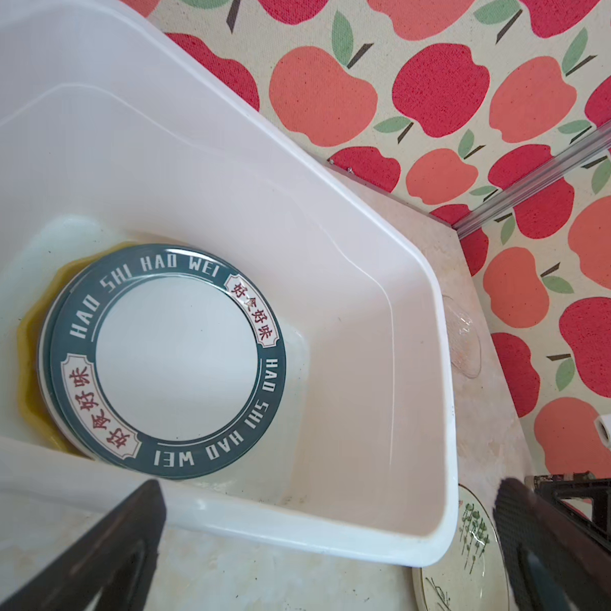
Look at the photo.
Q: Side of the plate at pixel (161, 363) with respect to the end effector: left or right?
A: left
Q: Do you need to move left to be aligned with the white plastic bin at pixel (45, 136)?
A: Yes.
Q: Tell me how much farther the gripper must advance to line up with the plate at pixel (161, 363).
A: 0.161m from the fingertips.
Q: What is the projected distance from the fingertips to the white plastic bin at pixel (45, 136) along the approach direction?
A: 0.176m forward.
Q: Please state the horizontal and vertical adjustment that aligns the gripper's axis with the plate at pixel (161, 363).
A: Move the gripper 0.137m left and 0.079m down.
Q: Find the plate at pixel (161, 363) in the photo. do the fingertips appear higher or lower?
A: The fingertips are lower in the photo.
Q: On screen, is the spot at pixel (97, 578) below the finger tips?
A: Yes.
